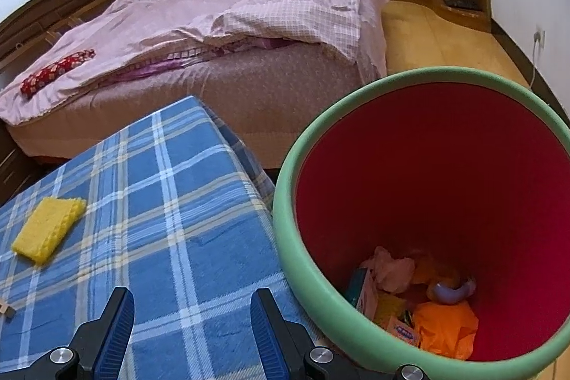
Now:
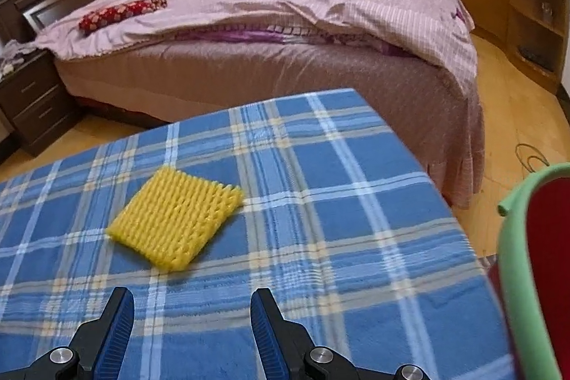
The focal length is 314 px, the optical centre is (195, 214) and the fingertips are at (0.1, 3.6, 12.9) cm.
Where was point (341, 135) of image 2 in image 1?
[165, 138]
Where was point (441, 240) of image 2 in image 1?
[220, 192]
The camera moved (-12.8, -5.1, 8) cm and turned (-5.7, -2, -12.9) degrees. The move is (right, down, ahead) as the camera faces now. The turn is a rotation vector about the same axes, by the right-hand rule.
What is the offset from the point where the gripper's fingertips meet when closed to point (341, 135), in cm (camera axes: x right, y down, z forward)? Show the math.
Match in image 1: (165, 138)
Lens distortion: too large to triangulate
Depth by eye ≈ 25.0 cm
Right of the camera ≈ 13.0 cm
Down from the camera ≈ -7.0 cm
From the fingertips = (right, down, depth) - fingertips = (13.0, -7.0, 25.0) - (0.1, 3.6, 12.9) = (12.9, -10.6, 12.1) cm
Between the fingers? no
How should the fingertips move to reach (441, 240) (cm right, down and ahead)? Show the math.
Match in image 1: (220, 192)
Lens distortion: too large to triangulate
Depth by eye ≈ 15.8 cm
Right of the camera ≈ 16.2 cm
Down from the camera ≈ 1.7 cm
From the fingertips = (right, down, depth) - fingertips = (16.2, 1.7, 15.8) - (0.1, 3.6, 12.9) = (16.1, -1.9, 2.9) cm
Between the fingers? no
